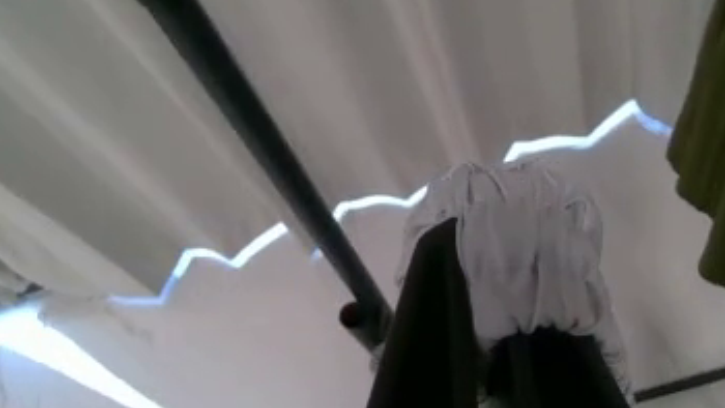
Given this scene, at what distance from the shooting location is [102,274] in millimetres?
1515

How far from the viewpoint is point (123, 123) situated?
48.32 inches

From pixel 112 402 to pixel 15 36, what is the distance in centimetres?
79.9

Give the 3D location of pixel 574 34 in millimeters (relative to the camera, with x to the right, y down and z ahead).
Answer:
(384, -304, 1211)

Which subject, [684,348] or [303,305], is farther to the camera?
[303,305]

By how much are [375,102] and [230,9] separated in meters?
0.331

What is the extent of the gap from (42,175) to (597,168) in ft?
3.567

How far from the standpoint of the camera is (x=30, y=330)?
1.646 m

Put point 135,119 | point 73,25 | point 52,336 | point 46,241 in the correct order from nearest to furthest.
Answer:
point 73,25 → point 135,119 → point 46,241 → point 52,336

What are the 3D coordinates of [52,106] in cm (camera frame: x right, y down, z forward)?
(-51.1, -15.9, 117.2)

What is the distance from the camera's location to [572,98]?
4.432ft

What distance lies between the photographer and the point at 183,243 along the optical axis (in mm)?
1540

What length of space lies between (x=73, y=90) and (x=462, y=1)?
2.144 feet

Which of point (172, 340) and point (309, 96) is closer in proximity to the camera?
point (309, 96)

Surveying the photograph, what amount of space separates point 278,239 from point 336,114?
0.380 meters

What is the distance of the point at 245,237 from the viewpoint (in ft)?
5.087

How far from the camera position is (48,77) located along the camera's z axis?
112.4 centimetres

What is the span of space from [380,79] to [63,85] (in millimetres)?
527

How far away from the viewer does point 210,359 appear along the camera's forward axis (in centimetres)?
145.5

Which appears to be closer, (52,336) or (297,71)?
(297,71)

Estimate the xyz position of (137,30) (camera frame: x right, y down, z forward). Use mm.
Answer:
(-339, -262, 1075)

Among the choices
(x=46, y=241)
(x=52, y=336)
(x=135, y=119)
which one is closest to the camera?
(x=135, y=119)

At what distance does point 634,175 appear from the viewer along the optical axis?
1.365 meters
